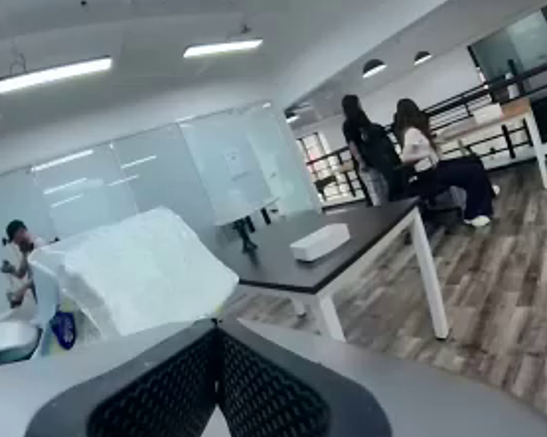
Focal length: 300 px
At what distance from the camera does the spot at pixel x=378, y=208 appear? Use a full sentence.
The camera's distance to the spot at pixel x=378, y=208 comes out to 4.9 feet.
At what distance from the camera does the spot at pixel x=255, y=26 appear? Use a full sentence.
The camera's distance to the spot at pixel x=255, y=26 comes out to 13.9 feet.
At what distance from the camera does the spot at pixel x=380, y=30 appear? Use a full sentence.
The camera's distance to the spot at pixel x=380, y=30 comes out to 11.4 feet.
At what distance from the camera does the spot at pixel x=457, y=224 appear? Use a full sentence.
The camera's distance to the spot at pixel x=457, y=224 comes out to 8.6 feet.
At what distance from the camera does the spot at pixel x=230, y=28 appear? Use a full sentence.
The camera's distance to the spot at pixel x=230, y=28 comes out to 13.1 feet.
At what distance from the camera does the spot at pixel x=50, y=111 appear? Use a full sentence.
The camera's distance to the spot at pixel x=50, y=111 comes out to 9.7 feet.
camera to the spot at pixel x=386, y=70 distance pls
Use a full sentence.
The scene depth at the spot at pixel x=386, y=70 is 18.2 feet.
